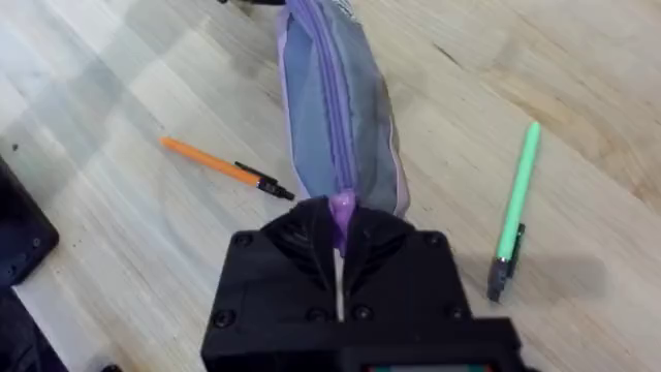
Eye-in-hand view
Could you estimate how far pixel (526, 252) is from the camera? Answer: 0.297 meters
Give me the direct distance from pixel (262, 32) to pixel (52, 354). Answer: 0.370 meters
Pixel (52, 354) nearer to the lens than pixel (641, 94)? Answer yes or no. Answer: no
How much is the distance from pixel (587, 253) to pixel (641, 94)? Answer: 0.135 meters
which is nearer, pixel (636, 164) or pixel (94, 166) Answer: pixel (636, 164)
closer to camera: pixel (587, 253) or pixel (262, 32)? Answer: pixel (587, 253)
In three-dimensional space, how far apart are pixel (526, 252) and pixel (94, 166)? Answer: 0.410 meters
